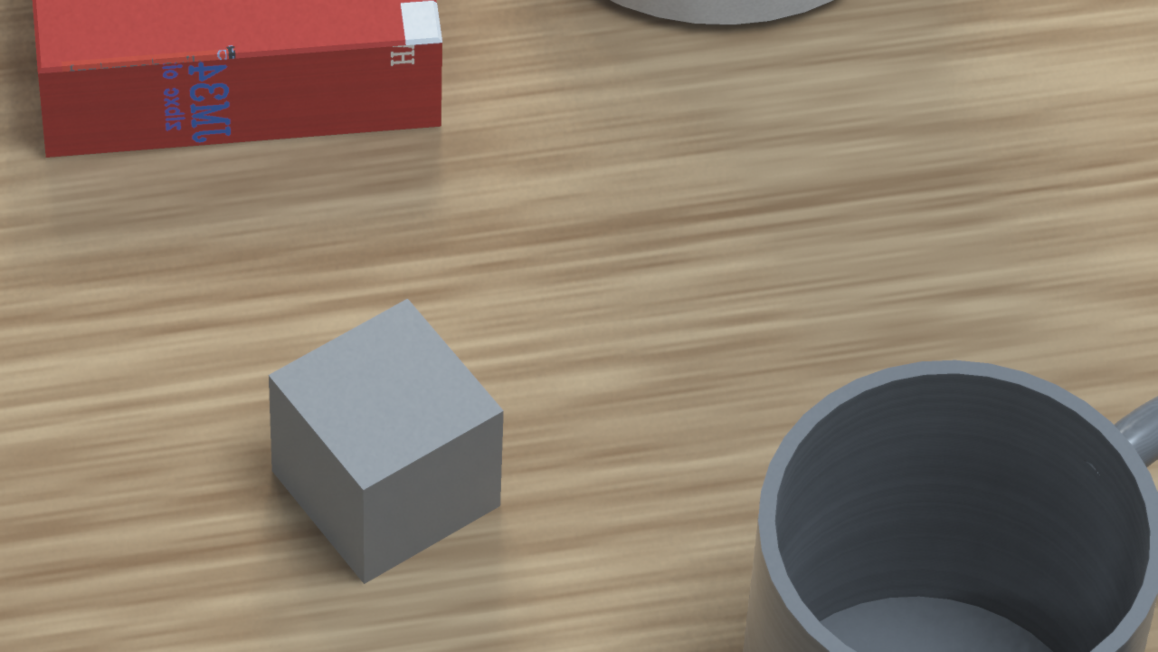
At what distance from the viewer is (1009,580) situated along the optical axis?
0.912 meters

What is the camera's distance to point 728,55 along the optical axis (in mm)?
1010

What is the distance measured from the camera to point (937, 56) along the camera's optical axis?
101.1 centimetres

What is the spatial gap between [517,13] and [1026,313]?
0.428ft

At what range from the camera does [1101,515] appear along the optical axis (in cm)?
87.3

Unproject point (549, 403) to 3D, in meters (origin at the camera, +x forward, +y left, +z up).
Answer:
(0.954, 0.006, -0.016)

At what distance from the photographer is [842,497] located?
2.912 ft

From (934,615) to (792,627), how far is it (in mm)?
92

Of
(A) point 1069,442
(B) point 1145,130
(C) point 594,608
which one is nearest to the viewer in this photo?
(A) point 1069,442

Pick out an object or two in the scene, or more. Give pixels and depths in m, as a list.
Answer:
- cube [385, 440]: 0.908 m

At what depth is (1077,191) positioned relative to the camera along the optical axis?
991mm

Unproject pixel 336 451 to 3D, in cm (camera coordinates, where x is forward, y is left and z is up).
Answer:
(90.6, 4.6, -2.4)

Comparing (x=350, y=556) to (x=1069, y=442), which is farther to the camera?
(x=350, y=556)

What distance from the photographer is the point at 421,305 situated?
0.968 m

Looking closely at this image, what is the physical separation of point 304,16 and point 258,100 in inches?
0.80

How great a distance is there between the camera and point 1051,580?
903mm

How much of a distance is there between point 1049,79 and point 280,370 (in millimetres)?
193

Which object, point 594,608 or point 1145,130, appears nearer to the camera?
point 594,608
